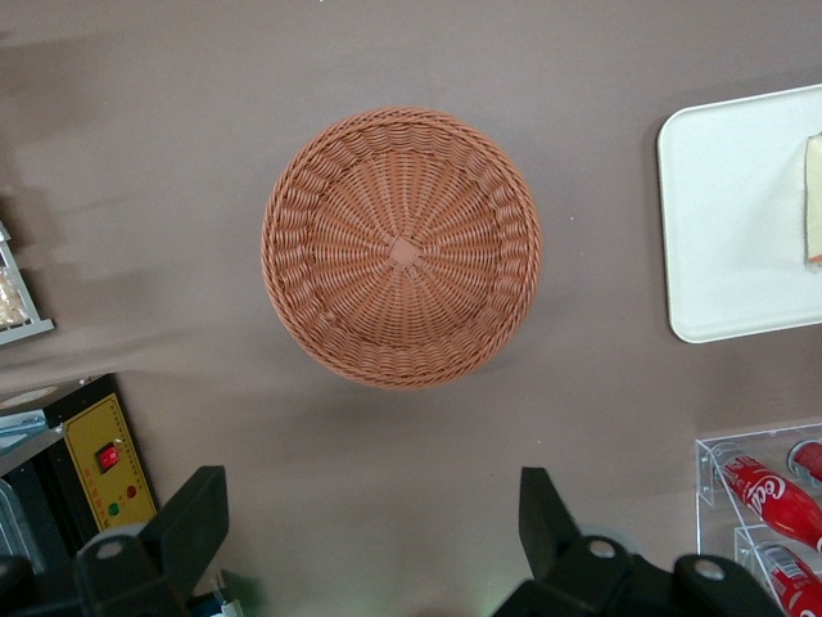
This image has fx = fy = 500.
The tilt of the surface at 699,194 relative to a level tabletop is 1°.
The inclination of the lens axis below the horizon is 79°.
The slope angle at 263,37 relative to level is 0°.
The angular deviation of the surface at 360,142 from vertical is 30°.
